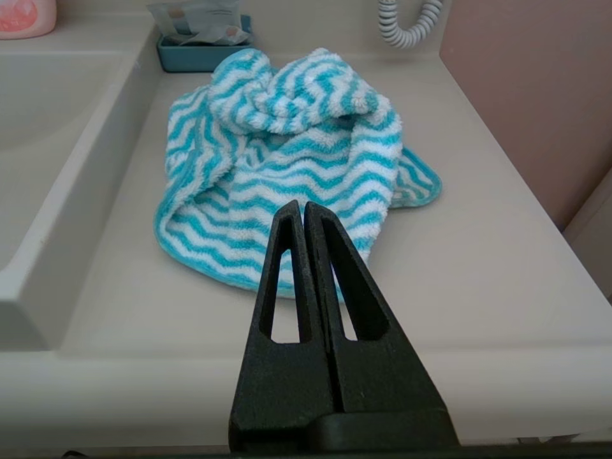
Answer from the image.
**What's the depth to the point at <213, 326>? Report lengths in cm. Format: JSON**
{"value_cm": 27.0}

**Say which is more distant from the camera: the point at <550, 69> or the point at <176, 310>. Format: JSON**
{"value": "point at <550, 69>"}

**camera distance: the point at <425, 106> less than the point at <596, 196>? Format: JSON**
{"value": true}

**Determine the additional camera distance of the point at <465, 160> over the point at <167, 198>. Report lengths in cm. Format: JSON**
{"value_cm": 8.3}

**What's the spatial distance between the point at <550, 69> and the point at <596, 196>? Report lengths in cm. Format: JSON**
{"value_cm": 23.3}

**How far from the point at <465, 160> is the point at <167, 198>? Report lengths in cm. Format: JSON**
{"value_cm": 26.9}

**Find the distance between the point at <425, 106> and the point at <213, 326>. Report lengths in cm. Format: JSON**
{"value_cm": 32.8}

